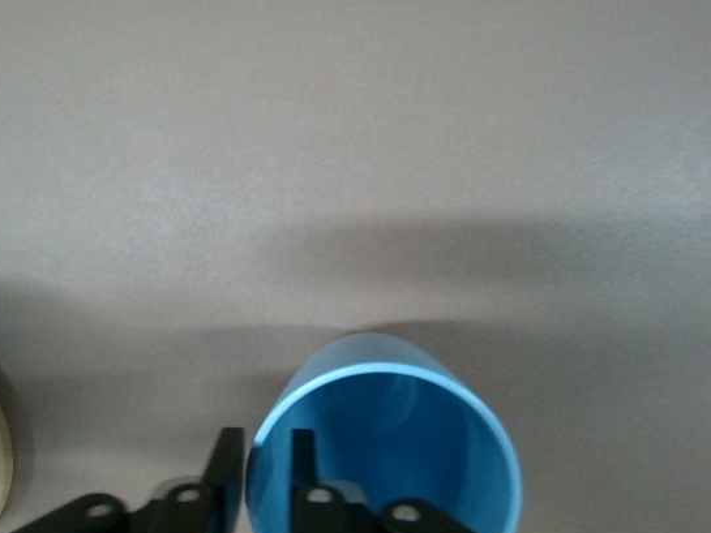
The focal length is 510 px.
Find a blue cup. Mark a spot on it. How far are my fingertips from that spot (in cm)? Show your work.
Where the fingertips would meet: at (265, 478), depth: about 16.4 cm
Blue cup: at (402, 432), depth: about 23.8 cm
Ahead = object depth - fingertip depth = 23.8 - 16.4 = 7.4 cm
Right of the fingertips: about 6.0 cm
Down from the fingertips: about 0.6 cm
Straight-line distance = sqrt(ahead^2 + right^2 + down^2) = sqrt(7.4^2 + 6.0^2 + 0.6^2) = 9.5 cm
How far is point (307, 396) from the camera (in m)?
0.244
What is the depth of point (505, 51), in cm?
22.6
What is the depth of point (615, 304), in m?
0.232
